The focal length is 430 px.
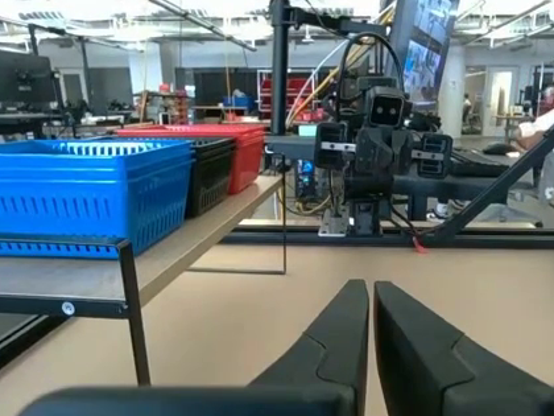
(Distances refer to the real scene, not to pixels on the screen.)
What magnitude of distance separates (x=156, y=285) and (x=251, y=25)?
173.26 inches

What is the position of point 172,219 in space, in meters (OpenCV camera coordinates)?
(-0.086, 0.010, 0.371)

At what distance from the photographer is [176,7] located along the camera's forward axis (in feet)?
13.919

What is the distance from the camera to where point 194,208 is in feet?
1.370

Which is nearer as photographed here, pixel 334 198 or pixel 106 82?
pixel 334 198

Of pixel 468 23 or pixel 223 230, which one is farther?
pixel 468 23

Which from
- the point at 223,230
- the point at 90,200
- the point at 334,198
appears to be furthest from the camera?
the point at 334,198

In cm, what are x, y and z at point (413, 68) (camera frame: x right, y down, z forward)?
(37.1, -38.0, 113.2)

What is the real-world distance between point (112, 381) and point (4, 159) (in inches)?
9.20

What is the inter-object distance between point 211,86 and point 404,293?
4.401 m

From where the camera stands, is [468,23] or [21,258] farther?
[468,23]

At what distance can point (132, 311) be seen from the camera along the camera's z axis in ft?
0.817

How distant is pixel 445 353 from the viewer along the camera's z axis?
63mm

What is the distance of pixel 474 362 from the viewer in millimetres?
60

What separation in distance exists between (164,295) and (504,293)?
1.547 ft

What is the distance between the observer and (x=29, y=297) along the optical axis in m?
0.256

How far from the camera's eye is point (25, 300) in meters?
0.256

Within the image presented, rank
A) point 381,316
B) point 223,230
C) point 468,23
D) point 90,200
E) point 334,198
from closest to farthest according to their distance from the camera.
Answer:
point 381,316, point 90,200, point 223,230, point 334,198, point 468,23

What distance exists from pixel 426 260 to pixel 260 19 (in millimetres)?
4088

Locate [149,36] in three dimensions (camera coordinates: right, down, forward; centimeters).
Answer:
(-120.8, -165.4, 435.6)

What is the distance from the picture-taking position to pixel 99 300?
0.250 meters

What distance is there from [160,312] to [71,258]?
280 millimetres

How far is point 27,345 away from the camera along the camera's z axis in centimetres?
49.0
